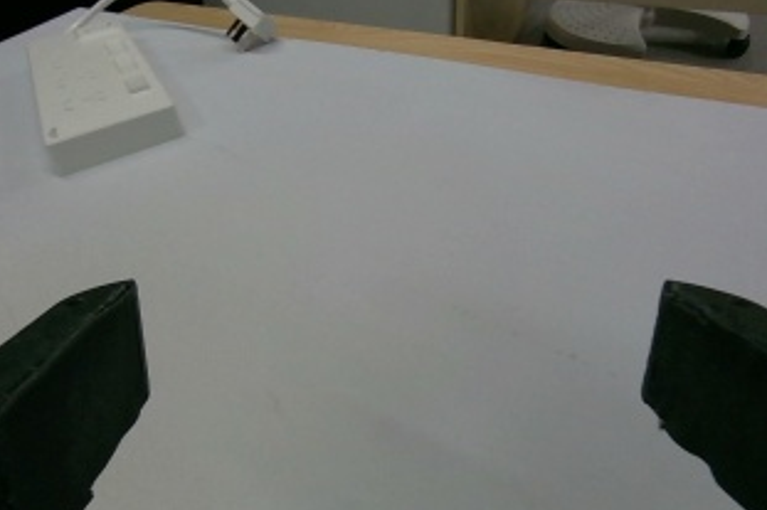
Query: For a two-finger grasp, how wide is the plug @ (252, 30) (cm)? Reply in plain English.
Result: The plug @ (252, 30) is roughly 4.2 centimetres across.
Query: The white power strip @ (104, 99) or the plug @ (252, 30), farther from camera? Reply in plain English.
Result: Depth comparison of the white power strip @ (104, 99) and the plug @ (252, 30): the farther is the plug.
